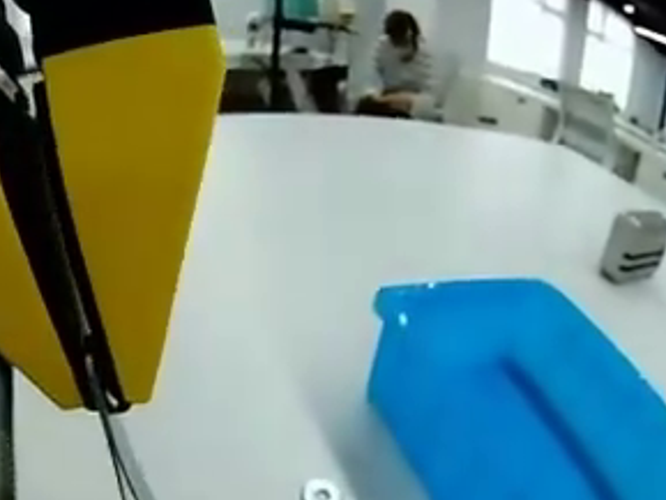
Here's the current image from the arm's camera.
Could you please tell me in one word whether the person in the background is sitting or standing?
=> Sitting
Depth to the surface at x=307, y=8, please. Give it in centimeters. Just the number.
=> 176.7
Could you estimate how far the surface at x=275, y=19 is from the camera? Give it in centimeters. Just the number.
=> 175.9
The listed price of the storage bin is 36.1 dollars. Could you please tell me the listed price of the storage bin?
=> The listed price of the storage bin is 36.1 dollars.
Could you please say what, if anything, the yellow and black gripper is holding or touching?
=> A thin, greyish strip or wire-like item extends from the gripper's tip, though it isn't clear exactly what it is.
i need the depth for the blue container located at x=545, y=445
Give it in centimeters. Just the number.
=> 21.6
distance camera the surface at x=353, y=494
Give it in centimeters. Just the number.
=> 17.5
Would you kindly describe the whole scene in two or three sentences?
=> A white table fills most of the view, with a blue plastic container at the lower right and a small grey object with dark stripes near the right edge. Yellow and black gripper parts come in from the left. In the background, a person is sitting in a bright room with windows and other furniture.
